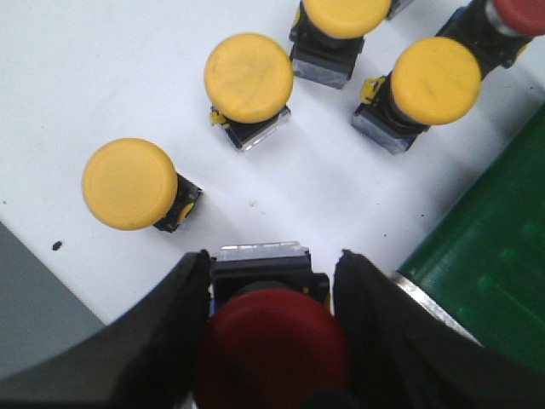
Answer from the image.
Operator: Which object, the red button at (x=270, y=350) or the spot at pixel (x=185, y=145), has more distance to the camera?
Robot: The spot at pixel (x=185, y=145)
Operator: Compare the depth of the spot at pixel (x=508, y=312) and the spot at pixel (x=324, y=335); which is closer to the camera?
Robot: The spot at pixel (x=324, y=335)
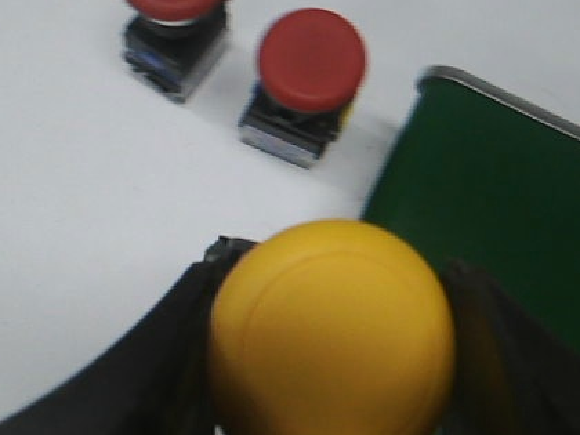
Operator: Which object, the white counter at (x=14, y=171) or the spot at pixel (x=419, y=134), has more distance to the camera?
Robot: The white counter at (x=14, y=171)
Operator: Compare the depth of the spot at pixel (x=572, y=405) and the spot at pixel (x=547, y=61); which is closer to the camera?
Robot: The spot at pixel (x=572, y=405)
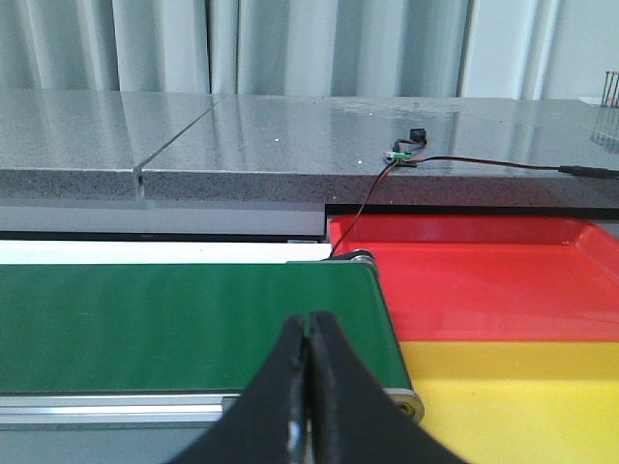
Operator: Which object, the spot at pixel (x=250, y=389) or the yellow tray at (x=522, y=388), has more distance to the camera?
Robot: The yellow tray at (x=522, y=388)
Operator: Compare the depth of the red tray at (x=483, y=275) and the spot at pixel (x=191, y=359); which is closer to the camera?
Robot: The spot at pixel (x=191, y=359)
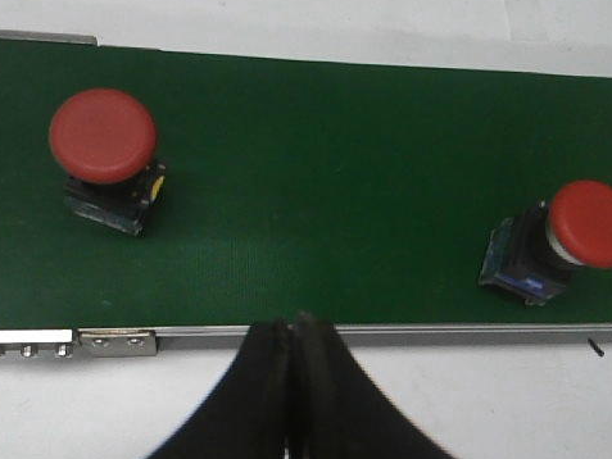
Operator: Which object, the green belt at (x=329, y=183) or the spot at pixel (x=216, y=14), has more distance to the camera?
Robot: The spot at pixel (x=216, y=14)
